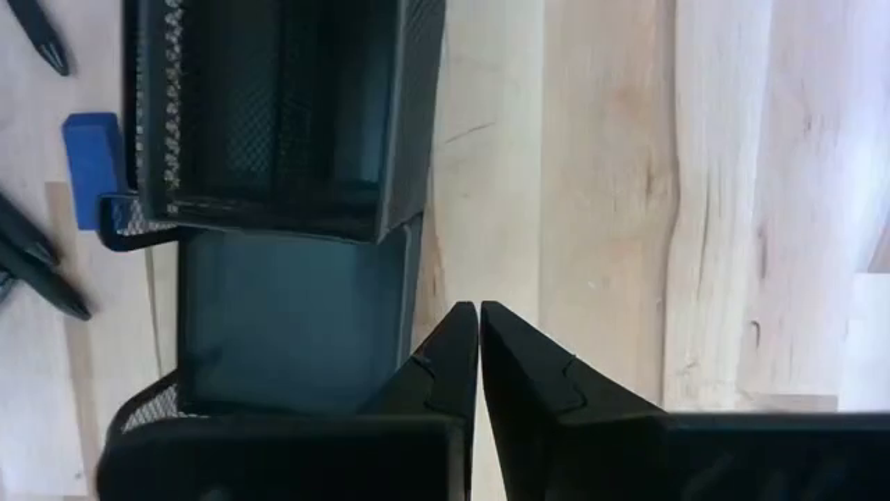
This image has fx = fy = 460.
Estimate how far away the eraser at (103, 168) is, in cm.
20.0
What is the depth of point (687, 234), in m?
0.189
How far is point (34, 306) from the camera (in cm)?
21.0
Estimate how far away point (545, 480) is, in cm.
6.2
